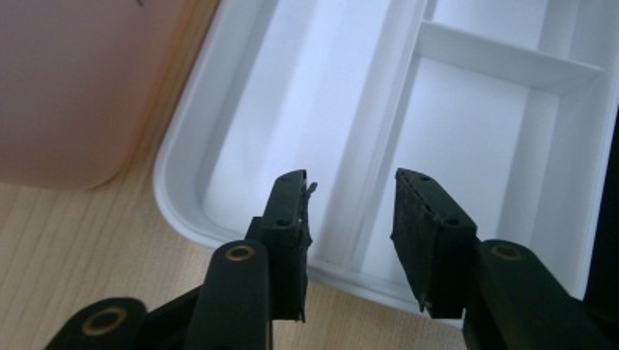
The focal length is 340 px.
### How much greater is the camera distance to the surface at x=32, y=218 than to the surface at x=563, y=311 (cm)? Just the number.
10.2

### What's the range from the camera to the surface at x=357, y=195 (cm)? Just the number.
15.3

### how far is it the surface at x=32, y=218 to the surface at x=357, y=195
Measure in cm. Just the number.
14.6

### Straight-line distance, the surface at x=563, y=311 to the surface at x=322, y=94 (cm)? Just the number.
12.9

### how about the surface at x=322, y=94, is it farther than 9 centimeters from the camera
yes

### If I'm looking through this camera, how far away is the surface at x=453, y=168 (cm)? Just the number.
15.6

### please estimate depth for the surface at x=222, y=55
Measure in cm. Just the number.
14.6

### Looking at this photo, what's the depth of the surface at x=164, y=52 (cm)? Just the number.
15.7

